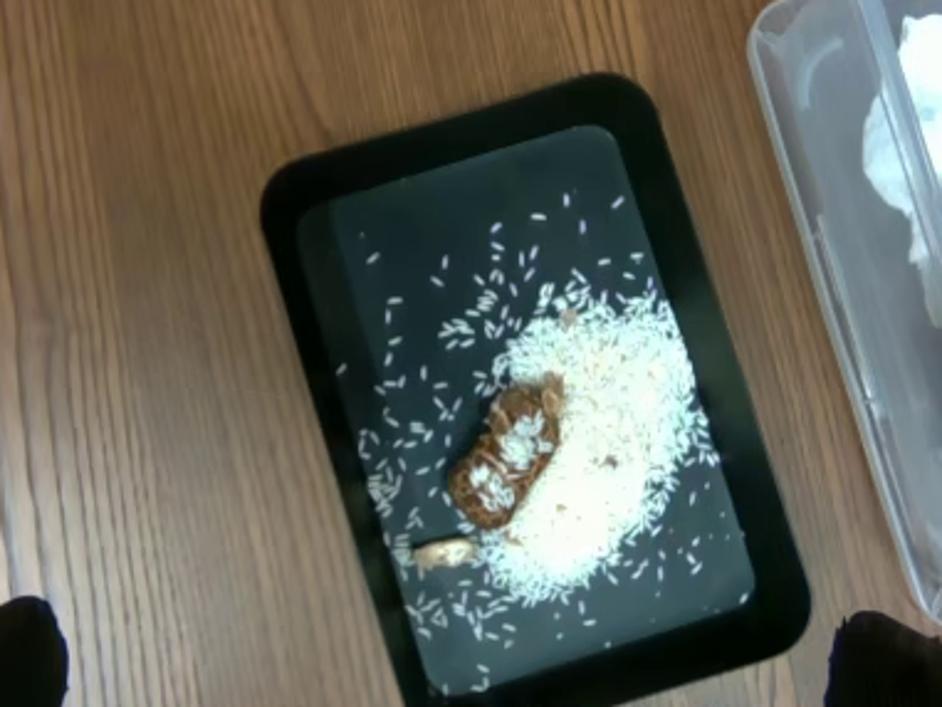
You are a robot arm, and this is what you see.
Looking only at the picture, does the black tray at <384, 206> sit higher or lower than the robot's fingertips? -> In the picture, the black tray at <384, 206> appears higher than the robot's fingertips.
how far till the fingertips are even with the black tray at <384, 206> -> Close to 13 in.
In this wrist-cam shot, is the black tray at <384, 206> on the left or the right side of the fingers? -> My answer: left.
